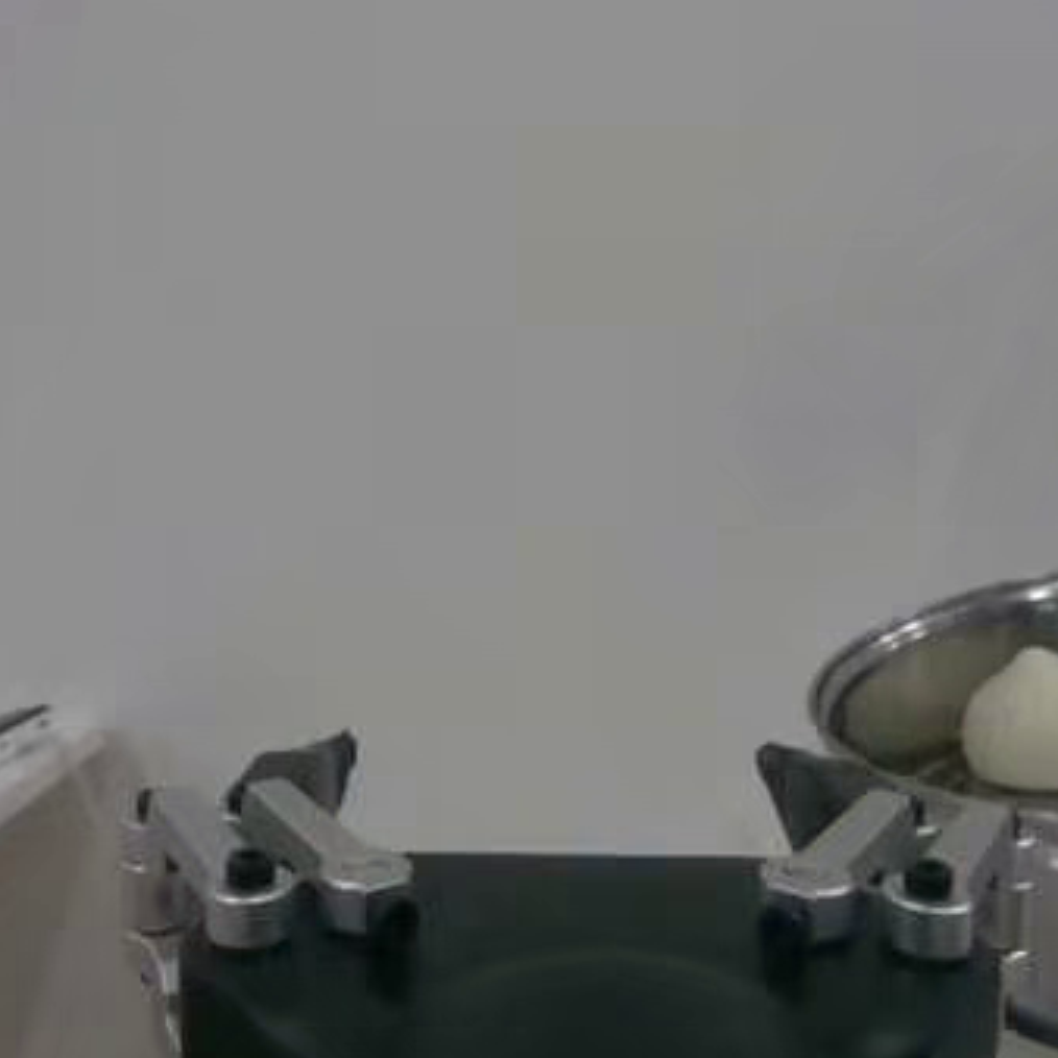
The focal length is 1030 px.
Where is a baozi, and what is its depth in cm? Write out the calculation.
Location: (1047, 718)
Endpoints: (1053, 652), (1053, 790)
Apparent span = 790 − 652 = 138 px
Actual span ≈ 6.2 cm
Depth = focal length × actual span ÷ apparent span = 1030 × 6.2 ÷ 138 = 46.3 cm
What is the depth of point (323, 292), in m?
0.70
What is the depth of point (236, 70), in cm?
68.9
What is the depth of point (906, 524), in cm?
68.3
